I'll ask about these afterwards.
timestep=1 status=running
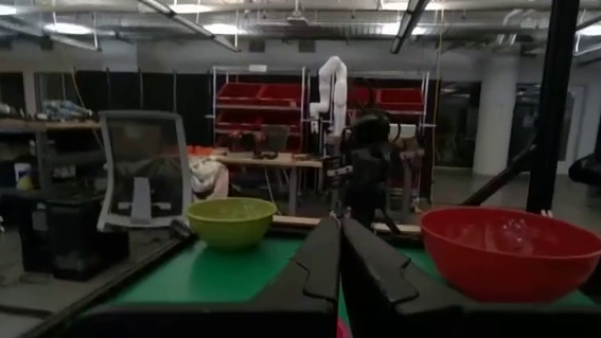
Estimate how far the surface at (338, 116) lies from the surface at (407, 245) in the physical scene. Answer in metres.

Approximately 2.16 m

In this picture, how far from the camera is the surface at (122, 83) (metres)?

Approximately 4.95 m

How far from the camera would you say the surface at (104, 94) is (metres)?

Approximately 4.97 m

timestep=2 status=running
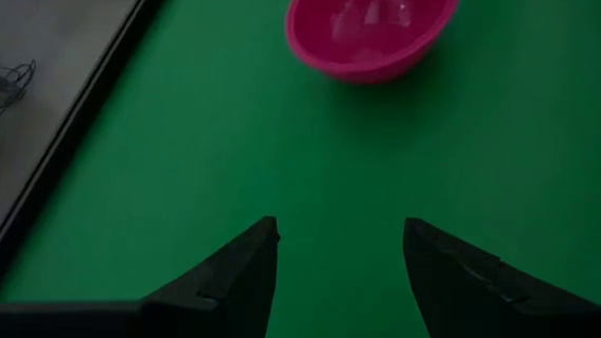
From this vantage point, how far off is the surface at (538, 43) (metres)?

Approximately 0.23 m

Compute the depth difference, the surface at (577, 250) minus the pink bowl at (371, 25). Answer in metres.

Approximately -0.10 m

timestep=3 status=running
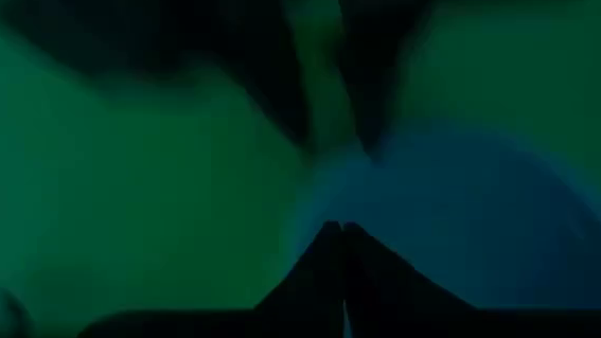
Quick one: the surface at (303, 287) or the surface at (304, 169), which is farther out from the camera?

The surface at (304, 169)

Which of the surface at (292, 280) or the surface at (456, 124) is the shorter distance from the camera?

The surface at (292, 280)

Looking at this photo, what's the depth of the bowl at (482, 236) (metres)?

Approximately 0.21 m

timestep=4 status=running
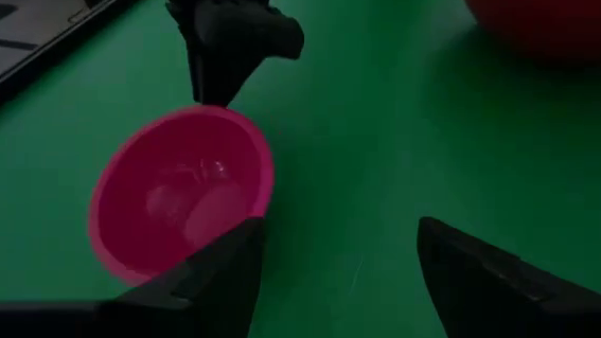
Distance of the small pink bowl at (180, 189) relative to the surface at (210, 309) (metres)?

Approximately 0.20 m

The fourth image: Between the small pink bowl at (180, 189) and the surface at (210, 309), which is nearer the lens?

The surface at (210, 309)

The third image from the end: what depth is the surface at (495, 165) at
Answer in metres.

Approximately 0.21 m

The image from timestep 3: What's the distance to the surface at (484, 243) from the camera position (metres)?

Approximately 0.21 m

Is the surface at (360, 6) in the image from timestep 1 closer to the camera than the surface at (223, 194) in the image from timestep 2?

No

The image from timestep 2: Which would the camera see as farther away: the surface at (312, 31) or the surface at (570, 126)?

The surface at (312, 31)

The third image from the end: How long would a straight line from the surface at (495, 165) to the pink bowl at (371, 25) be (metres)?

Approximately 0.15 m

